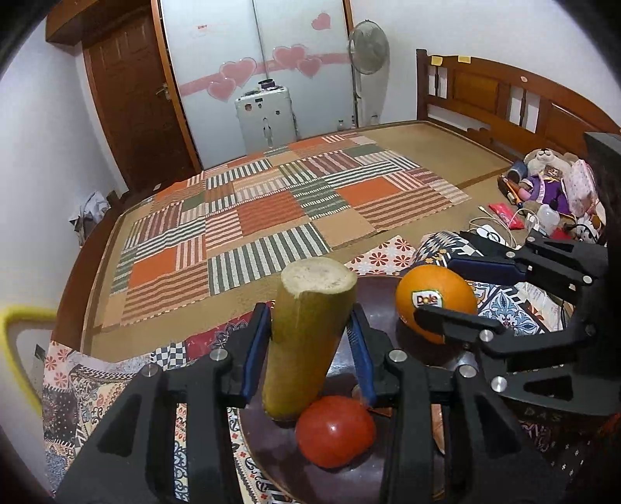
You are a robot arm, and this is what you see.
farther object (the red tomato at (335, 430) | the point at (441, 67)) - the point at (441, 67)
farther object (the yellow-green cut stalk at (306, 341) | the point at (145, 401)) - the yellow-green cut stalk at (306, 341)
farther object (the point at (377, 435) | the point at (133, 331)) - the point at (133, 331)
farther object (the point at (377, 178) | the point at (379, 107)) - the point at (379, 107)
